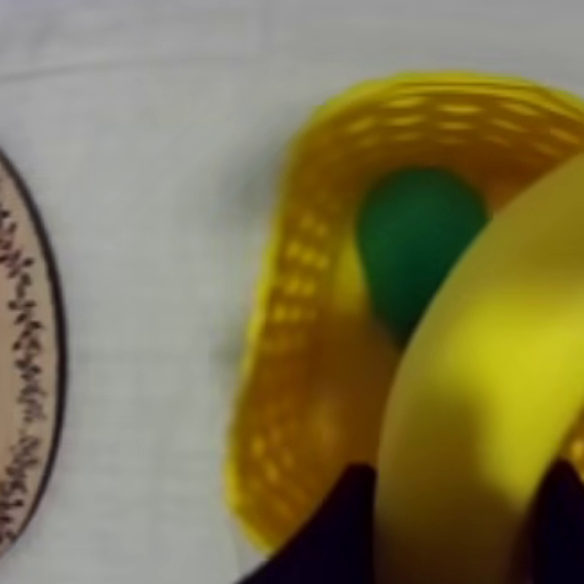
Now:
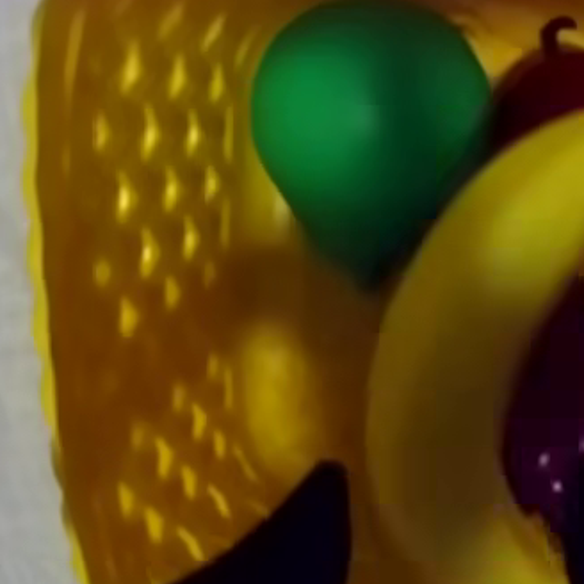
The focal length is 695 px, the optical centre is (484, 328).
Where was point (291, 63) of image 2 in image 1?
[387, 194]
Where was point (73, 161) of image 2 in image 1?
[287, 214]
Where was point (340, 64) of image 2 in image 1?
[414, 198]
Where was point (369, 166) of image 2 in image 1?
[422, 255]
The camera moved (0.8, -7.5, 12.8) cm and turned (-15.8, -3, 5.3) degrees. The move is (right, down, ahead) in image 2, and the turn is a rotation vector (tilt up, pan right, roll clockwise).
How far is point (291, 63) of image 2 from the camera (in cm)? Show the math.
Same point in image 1: (387, 194)
Lens distortion: too large to triangulate
Depth by eye ≈ 15.2 cm
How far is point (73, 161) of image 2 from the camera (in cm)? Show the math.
Same point in image 1: (287, 214)
Lens distortion: too large to triangulate
Depth by eye ≈ 11.3 cm
